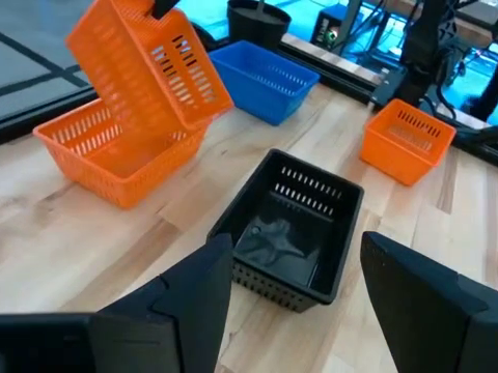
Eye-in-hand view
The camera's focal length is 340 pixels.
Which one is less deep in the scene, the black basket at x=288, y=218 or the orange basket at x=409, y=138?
The black basket.
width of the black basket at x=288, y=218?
0.112 m.
